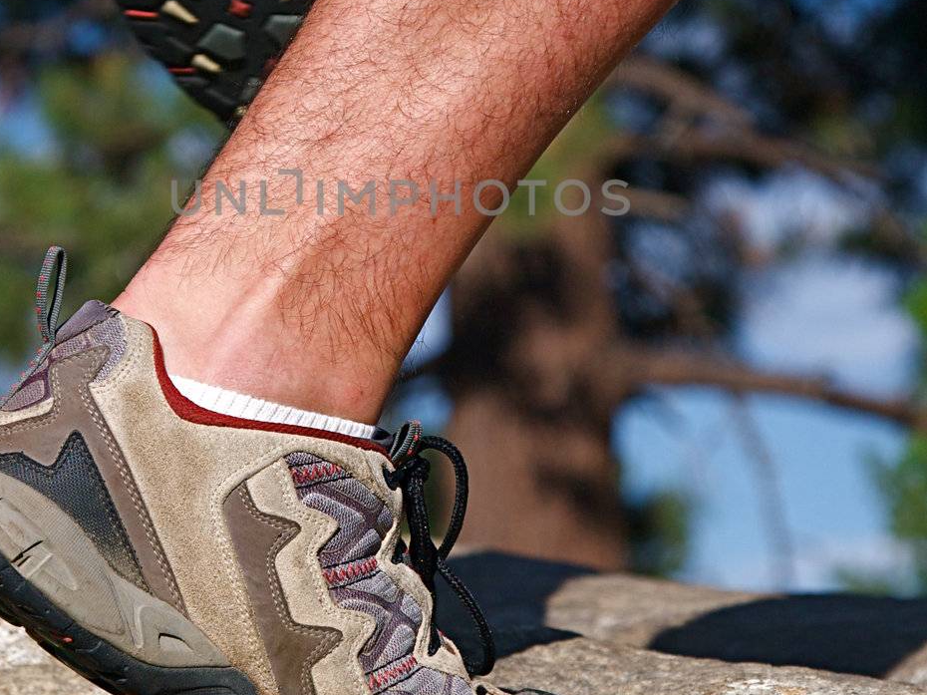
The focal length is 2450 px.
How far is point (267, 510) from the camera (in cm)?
84.4
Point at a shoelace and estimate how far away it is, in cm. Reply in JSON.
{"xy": [421, 534], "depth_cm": 91.8}
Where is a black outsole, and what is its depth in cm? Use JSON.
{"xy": [159, 686], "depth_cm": 84.0}
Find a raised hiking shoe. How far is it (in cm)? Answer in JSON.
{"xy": [269, 614], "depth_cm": 84.6}
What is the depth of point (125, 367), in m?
0.839
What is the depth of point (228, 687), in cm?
84.3
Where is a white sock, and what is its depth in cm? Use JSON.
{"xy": [266, 410], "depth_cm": 84.2}
